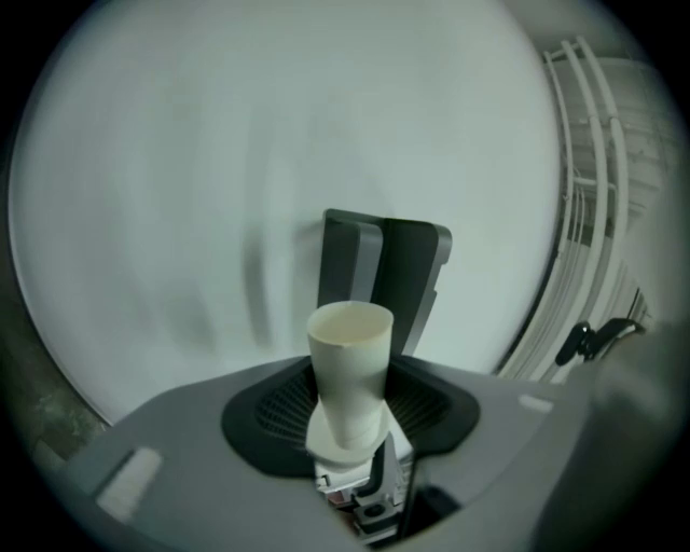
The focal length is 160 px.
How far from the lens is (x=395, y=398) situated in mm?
76

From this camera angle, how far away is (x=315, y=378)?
83 millimetres

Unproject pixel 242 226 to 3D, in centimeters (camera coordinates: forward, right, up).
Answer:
(14.0, -10.2, 4.8)

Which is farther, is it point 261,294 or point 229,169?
point 261,294

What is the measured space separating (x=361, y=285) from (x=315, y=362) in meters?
0.071

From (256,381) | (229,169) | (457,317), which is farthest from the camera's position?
(457,317)

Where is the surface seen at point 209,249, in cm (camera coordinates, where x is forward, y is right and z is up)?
(13.5, -13.9, 2.6)

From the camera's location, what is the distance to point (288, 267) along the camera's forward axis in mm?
165

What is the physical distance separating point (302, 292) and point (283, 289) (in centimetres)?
2.2

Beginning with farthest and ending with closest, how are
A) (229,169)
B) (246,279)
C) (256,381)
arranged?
(246,279), (229,169), (256,381)

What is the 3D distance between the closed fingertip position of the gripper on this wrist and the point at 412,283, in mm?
84

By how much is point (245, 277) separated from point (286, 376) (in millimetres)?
130

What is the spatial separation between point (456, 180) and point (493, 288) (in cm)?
24.8

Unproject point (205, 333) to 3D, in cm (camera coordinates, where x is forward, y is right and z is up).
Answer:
(15.6, -17.3, -7.1)

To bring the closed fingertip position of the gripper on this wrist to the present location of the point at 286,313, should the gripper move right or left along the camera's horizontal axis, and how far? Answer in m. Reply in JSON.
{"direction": "left", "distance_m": 0.078}

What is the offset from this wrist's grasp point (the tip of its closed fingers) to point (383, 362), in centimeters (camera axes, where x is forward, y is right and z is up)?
(-3.4, 1.1, 0.9)

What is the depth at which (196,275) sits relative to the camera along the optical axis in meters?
0.138

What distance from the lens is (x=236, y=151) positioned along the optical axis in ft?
0.370

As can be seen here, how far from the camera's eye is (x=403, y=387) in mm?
69

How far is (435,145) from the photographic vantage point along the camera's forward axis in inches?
6.15

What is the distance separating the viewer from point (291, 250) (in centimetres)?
16.1

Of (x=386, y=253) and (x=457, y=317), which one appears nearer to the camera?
(x=386, y=253)

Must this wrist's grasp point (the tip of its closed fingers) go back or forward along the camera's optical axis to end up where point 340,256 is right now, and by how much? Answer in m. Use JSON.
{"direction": "forward", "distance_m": 0.031}

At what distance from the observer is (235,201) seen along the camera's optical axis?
130mm

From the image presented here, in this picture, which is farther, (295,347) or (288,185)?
(295,347)

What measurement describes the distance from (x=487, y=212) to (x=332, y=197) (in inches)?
10.12

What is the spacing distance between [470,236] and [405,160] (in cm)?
15.6
